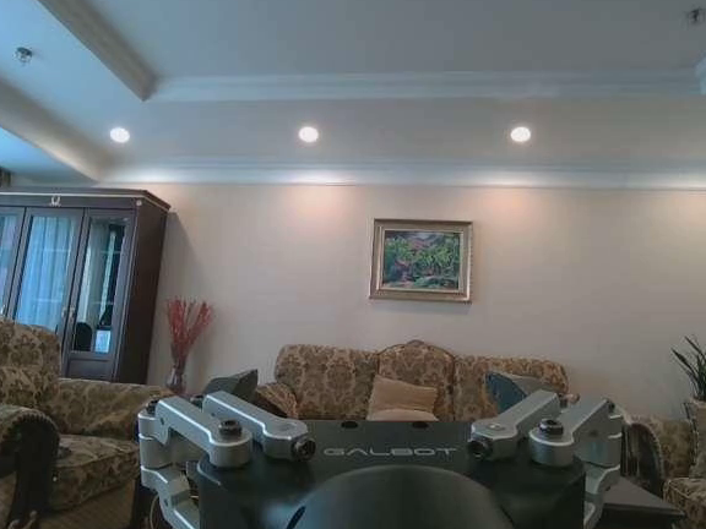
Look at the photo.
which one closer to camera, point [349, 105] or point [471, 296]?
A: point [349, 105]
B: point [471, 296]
A: point [349, 105]

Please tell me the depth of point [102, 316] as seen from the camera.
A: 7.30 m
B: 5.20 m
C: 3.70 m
C: 3.70 m

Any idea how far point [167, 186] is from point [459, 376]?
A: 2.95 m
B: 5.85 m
A: 2.95 m

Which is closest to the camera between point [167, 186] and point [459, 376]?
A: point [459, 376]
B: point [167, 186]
A: point [459, 376]

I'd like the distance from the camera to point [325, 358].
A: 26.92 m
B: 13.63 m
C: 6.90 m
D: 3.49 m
D: 3.49 m

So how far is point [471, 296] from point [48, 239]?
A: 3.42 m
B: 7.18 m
A: 3.42 m

